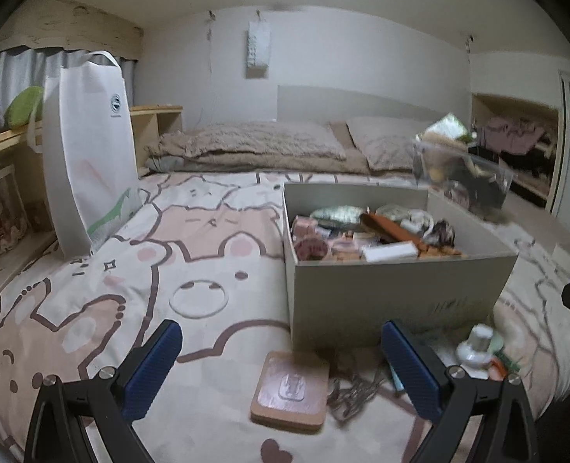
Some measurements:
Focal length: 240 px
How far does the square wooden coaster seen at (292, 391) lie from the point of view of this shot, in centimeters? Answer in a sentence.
In camera coordinates, the square wooden coaster seen at (292, 391) has a depth of 17.3 centimeters.
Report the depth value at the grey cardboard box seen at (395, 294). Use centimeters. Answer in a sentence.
From where the picture was taken, the grey cardboard box seen at (395, 294) is about 20.4 centimeters away.
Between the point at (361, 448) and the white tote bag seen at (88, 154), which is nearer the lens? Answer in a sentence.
In the comparison between the white tote bag seen at (88, 154) and the point at (361, 448), the closer to the camera is the point at (361, 448).
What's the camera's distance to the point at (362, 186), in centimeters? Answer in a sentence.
The range from the camera to the point at (362, 186) is 42.4 centimeters.
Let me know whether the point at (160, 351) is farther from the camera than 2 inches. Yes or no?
yes
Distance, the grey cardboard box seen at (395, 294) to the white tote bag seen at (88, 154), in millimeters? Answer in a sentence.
The white tote bag seen at (88, 154) lies at a distance from the grey cardboard box seen at (395, 294) of about 524 millimeters.
